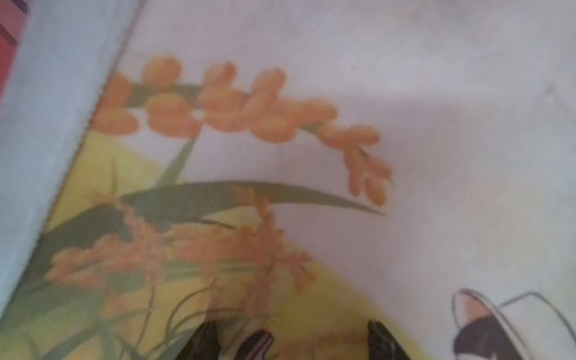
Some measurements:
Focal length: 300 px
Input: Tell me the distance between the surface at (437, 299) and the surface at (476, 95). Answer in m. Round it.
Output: 0.06 meters
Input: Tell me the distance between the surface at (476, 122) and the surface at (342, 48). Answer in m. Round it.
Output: 0.04 meters
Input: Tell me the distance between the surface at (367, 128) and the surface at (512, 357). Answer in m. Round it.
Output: 0.09 meters
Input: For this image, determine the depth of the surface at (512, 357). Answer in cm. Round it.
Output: 10 centimeters
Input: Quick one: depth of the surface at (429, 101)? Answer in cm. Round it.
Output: 8 centimeters
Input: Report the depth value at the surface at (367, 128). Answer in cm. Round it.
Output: 9 centimeters
